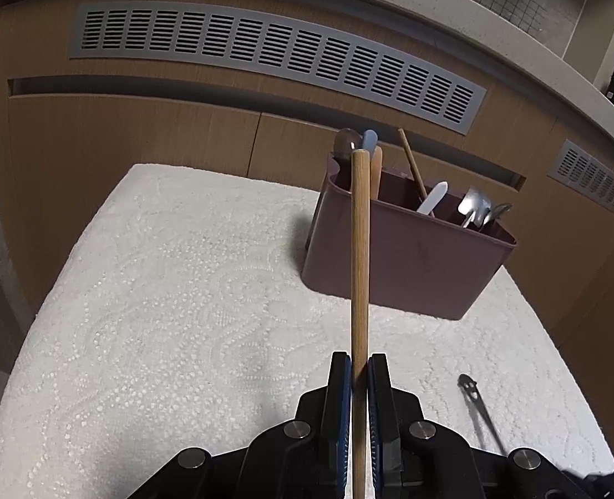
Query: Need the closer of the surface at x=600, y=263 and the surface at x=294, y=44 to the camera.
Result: The surface at x=294, y=44.
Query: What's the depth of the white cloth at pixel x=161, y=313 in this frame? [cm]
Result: 25.0 centimetres.
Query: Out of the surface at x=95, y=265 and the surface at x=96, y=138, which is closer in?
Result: The surface at x=95, y=265.
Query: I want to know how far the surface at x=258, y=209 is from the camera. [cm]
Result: 40.9 centimetres.
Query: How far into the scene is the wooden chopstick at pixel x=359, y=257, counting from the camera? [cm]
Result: 10.2 centimetres.
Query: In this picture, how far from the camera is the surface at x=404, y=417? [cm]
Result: 7.8 centimetres.
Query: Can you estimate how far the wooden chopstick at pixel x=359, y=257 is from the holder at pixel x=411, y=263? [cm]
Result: 20.4 centimetres.
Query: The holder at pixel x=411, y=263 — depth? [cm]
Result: 29.0 centimetres.
